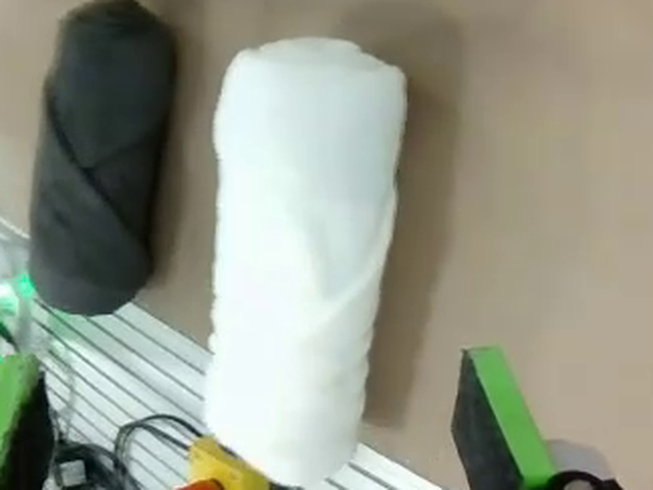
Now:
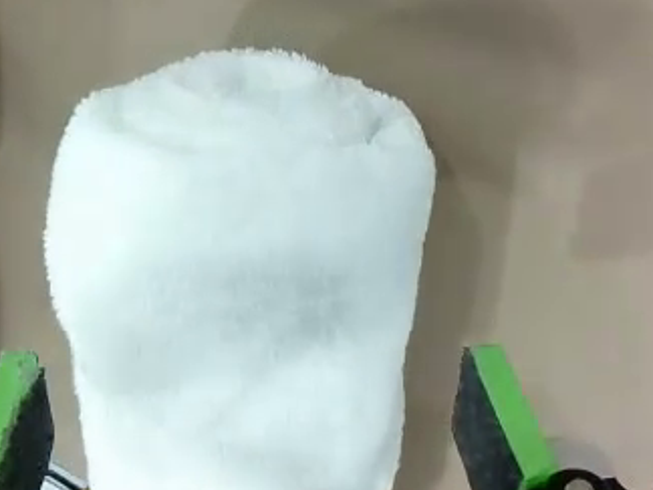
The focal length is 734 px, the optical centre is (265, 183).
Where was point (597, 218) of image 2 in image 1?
[504, 137]
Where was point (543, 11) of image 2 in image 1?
[474, 25]
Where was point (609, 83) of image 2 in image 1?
[507, 61]
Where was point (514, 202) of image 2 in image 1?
[462, 130]
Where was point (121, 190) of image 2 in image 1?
[255, 82]
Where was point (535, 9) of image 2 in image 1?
[470, 24]
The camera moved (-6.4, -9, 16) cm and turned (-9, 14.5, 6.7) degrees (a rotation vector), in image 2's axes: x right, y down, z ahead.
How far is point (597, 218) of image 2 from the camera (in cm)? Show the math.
Same point in image 1: (504, 137)
Lens distortion: too large to triangulate
Depth by eye: about 17.3 cm
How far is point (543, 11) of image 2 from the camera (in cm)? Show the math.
Same point in image 1: (474, 25)
Lens distortion: too large to triangulate
Depth by eye: about 16.3 cm
